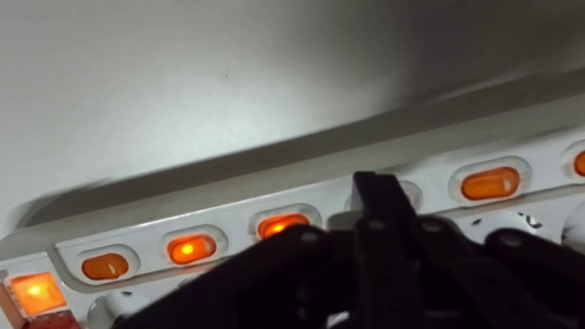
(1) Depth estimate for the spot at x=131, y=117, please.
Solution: 22.8 centimeters.
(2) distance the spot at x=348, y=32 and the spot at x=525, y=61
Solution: Close to 7.7 centimeters.
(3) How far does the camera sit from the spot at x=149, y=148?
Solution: I'd say 23.4 centimeters.
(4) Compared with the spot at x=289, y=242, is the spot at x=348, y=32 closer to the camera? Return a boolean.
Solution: false
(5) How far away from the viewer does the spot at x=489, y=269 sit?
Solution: It's 10.3 centimeters away.
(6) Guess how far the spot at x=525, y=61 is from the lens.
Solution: Roughly 20.7 centimeters.
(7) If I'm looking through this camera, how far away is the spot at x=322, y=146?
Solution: Roughly 22.8 centimeters.
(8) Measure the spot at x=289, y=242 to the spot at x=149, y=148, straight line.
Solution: Straight line: 13.8 centimeters.
